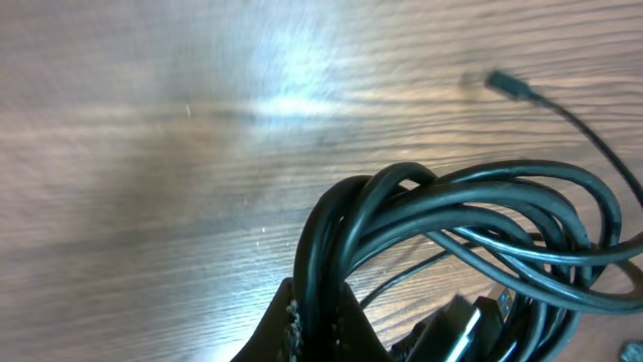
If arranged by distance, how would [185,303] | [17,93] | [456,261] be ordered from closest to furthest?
1. [17,93]
2. [185,303]
3. [456,261]

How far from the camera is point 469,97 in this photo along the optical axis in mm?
237

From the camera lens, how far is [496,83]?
24.0cm

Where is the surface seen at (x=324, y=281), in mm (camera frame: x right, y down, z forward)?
(0, 25, 82)

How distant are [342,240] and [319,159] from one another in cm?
13.9

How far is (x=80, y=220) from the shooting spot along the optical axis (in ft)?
0.616

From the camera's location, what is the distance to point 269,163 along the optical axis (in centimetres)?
20.9

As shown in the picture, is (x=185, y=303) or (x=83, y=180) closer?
(x=83, y=180)

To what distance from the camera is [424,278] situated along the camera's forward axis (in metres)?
0.257

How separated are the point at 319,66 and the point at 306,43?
0.016 metres

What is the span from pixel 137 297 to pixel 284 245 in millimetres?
98

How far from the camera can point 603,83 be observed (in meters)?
0.266

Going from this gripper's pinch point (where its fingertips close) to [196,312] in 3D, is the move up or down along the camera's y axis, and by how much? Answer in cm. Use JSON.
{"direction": "down", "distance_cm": 5.3}

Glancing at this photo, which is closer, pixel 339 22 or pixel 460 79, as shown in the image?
pixel 339 22

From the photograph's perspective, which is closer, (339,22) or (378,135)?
(339,22)

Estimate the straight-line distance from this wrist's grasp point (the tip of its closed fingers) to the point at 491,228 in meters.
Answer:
0.055

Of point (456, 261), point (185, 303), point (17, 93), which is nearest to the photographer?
point (17, 93)

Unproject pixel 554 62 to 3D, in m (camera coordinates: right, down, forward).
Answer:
(0.179, -0.092, 0.250)

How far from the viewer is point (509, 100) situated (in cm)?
24.6

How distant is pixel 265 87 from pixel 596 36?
0.864 feet

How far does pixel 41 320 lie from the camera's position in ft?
0.632

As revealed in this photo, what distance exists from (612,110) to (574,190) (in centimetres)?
7.4

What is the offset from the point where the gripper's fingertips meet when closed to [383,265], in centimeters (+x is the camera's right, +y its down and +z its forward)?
(4.7, 3.0, 15.1)

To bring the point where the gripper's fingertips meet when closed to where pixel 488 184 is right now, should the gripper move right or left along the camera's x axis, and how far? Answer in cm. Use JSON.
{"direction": "right", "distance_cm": 4.7}

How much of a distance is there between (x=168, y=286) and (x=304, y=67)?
16.3 centimetres

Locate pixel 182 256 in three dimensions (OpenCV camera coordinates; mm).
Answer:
(-89, 48, 207)

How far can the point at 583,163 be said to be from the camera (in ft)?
0.907
